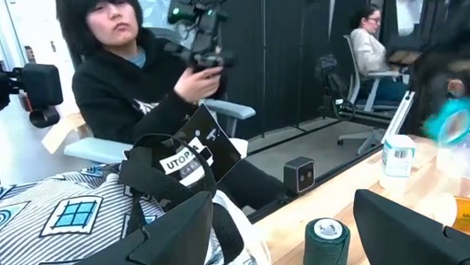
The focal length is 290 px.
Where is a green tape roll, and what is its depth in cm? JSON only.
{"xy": [327, 234], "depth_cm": 28.7}
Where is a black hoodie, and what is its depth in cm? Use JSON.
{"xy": [131, 105], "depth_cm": 70.1}
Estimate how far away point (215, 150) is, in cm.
18.3
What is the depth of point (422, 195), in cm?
45.7
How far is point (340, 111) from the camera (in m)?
0.879
